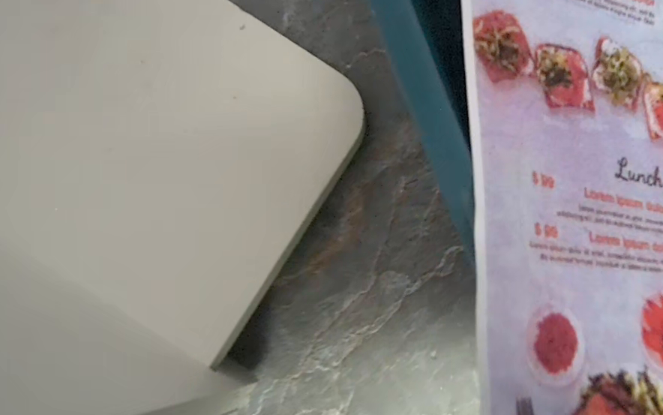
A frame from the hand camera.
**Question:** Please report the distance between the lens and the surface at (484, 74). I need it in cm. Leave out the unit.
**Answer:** 11.7

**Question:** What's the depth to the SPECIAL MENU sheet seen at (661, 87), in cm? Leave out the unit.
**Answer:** 12.6

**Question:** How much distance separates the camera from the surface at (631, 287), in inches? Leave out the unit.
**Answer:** 4.4

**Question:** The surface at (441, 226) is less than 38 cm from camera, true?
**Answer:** Yes.

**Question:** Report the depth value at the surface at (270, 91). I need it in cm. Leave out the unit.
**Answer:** 17.9

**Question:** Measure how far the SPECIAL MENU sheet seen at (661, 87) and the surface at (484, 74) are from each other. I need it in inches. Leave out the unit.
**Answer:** 2.3

